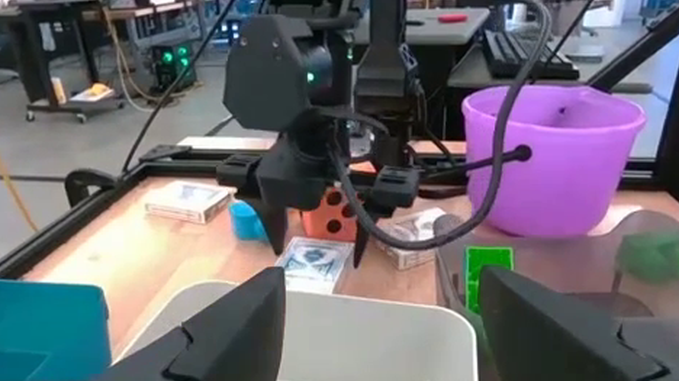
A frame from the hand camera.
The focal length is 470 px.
(1) Q: distance between the surface at column 334, row 55 and the surface at column 225, row 147?
Solution: Best guess: 0.474 m.
(2) checking depth order, the surface at column 225, row 147 or the surface at column 45, row 173 nearer the camera?
Solution: Should be the surface at column 225, row 147.
(3) Depth to the surface at column 205, row 142, please.
Solution: Somewhere near 0.823 m.
(4) If I'm looking through this camera, how far away is the surface at column 347, row 18?
Solution: 0.343 m from the camera.
(5) The surface at column 166, row 212 from the surface at column 205, row 142, distance?
Solution: The distance is about 0.269 m.
(6) I'm trying to tell which is farther from the camera, the surface at column 530, row 352 or the surface at column 166, row 212.
Solution: The surface at column 166, row 212 is further away.
